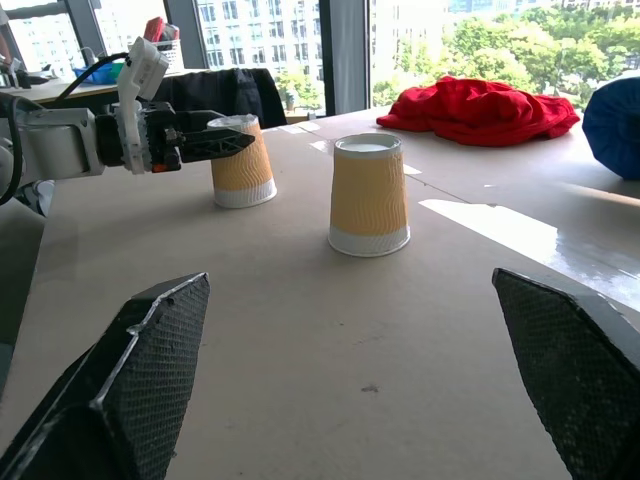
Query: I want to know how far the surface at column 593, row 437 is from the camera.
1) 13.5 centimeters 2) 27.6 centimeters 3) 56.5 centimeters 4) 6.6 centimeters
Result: 4
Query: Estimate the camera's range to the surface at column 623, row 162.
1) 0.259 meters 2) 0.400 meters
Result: 2
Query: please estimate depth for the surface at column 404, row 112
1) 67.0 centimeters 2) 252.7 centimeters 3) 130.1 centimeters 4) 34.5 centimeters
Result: 1
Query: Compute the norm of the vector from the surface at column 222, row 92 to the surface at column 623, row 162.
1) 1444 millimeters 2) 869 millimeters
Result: 2
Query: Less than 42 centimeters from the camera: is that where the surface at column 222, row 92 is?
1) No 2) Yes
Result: 1
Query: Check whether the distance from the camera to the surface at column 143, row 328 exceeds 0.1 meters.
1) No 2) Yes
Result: 1
